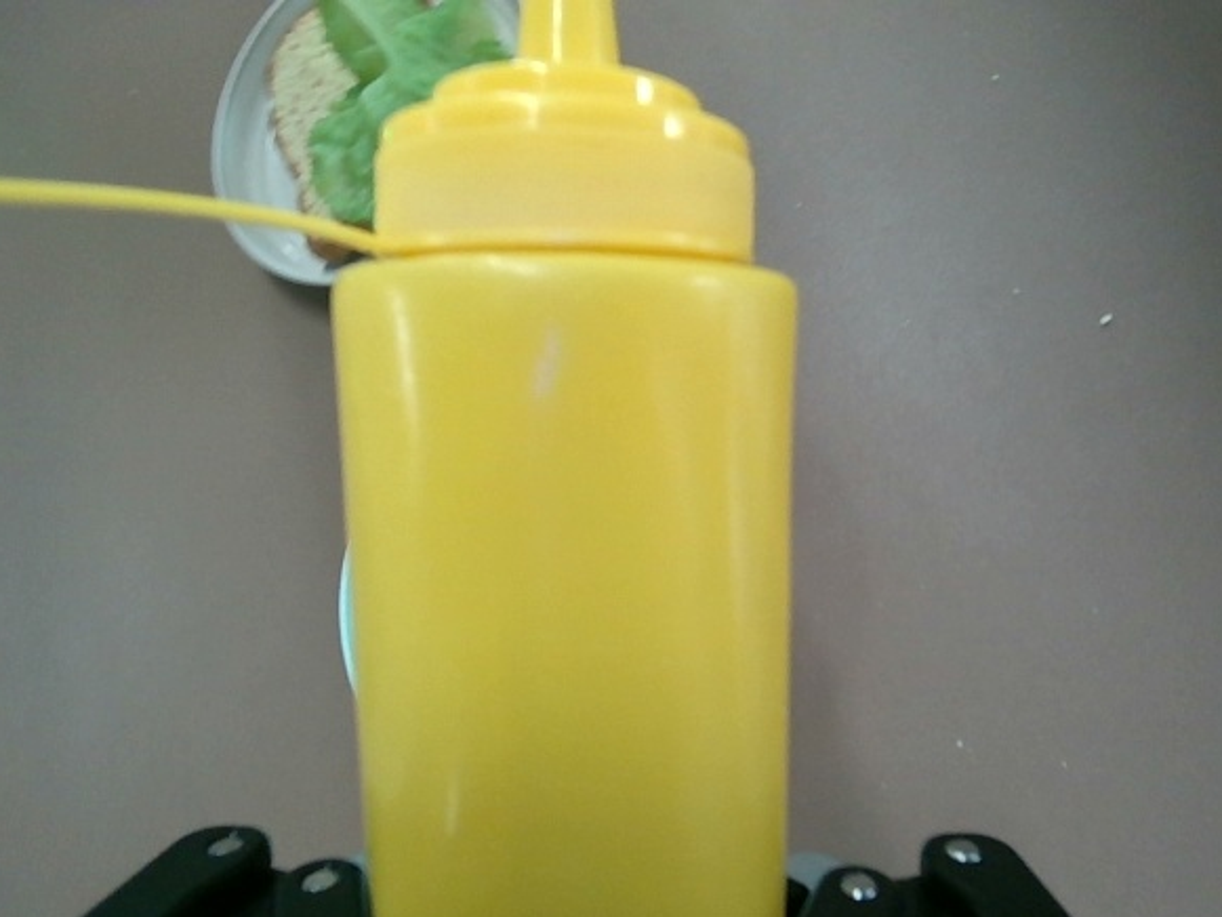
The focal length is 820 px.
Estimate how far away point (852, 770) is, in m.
0.321
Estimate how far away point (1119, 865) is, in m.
0.289
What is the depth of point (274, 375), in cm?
44.4
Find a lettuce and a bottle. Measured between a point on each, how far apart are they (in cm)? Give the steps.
Lettuce: pixel (400, 64), depth ≈ 39.4 cm
Bottle: pixel (562, 589), depth ≈ 7.6 cm
Offset across the image ≈ 25.5 cm
Depth offset = 39.4 − 7.6 = 31.8 cm
Straight-line distance = √(offset across the image² + depth offset²) = √(25.5² + 31.8²) = 40.8 cm
